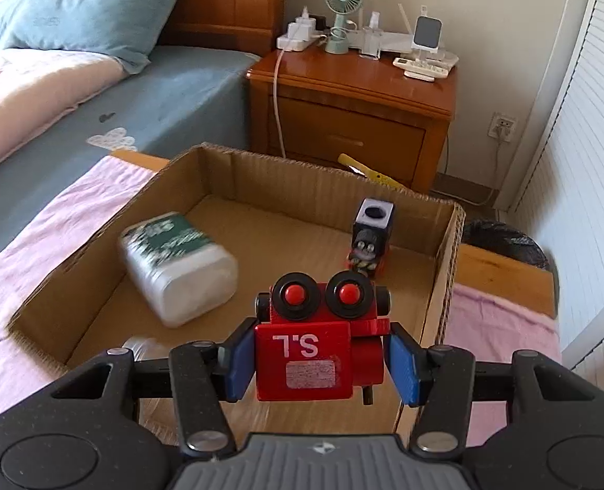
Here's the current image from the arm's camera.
> Find the real distance, not the image one, between the spot at column 60, row 33 and the spot at column 32, row 335. (in cm)
It comes to 100.0 cm.
> Say the depth of the spot at column 408, row 280. (in cm)
31.6 cm or so.
> Which has the larger distance to the camera, the spot at column 60, row 33 or the spot at column 244, row 309?
The spot at column 60, row 33 is further.
> Does the spot at column 299, row 1 appear deeper in the image than the spot at column 361, row 130? True or false?
true
> Report the depth value at the spot at column 338, row 54. (in cm)
Close to 92.3 cm.
> Determine whether the spot at column 32, row 335 is located at a distance greater than 9 cm from the camera. True or false?
true
